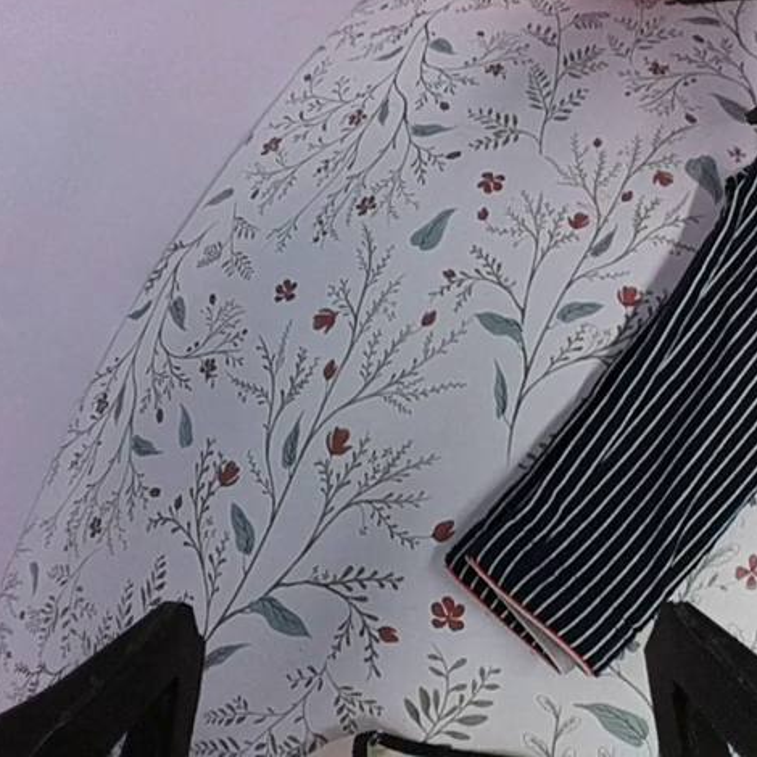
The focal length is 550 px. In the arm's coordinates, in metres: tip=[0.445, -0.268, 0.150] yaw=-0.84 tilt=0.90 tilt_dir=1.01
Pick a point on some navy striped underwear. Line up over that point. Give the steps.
Navy striped underwear: pixel (677, 435)
Spot straight below the gripper: (534, 606)
Error right in the image ≈ 0.066 m
Error up in the image ≈ 0.068 m
Image right, in the arm's axes = (cos(yaw), sin(yaw)) = (cos(-0.84), sin(-0.84)) = (0.667, -0.745)
Image up, in the arm's axes = (-sin(yaw), cos(yaw)) = (0.745, 0.667)
Move = error right × image right + error up × image up = 0.066 × (0.667, -0.745) + 0.068 × (0.745, 0.667) = (0.095, -0.004) m
Target = tip + move = (0.445, -0.268) + (0.095, -0.004) = (0.540, -0.272) m
Length of the move = √(0.095² + (-0.004)²) = 0.095 m
Already lined up (within 0.02 m)? 0.095 ≥ 0.02, so no
